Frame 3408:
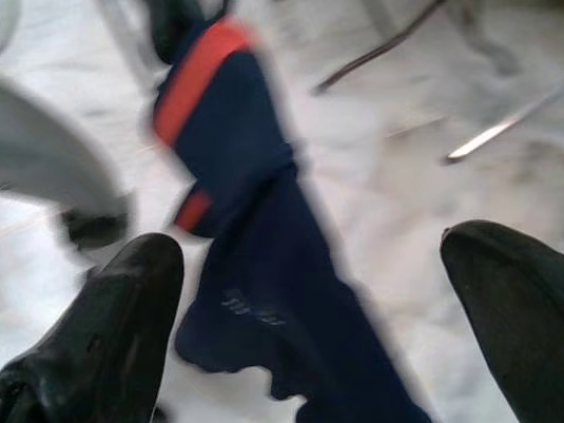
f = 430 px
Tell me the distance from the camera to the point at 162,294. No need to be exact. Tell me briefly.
Around 8 cm.
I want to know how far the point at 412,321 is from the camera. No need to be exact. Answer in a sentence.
It's about 91 cm away.
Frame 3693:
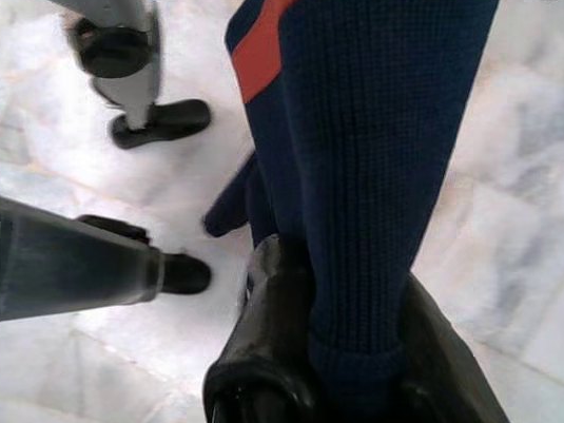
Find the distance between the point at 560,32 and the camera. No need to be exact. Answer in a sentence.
It's 90 cm away.
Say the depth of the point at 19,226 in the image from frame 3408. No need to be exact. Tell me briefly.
Roughly 93 cm.
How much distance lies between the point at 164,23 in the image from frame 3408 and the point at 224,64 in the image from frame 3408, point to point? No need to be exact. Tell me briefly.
About 7 cm, straight-line.
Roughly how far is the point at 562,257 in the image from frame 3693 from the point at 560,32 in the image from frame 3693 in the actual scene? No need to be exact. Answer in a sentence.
I'd say 47 cm.
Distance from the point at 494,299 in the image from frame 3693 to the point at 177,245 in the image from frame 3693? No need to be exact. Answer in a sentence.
I'd say 59 cm.
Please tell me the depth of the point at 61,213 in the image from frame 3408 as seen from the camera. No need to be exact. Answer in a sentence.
It's roughly 48 cm from the lens.
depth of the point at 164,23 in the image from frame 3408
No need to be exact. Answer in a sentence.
The depth is 26 cm.
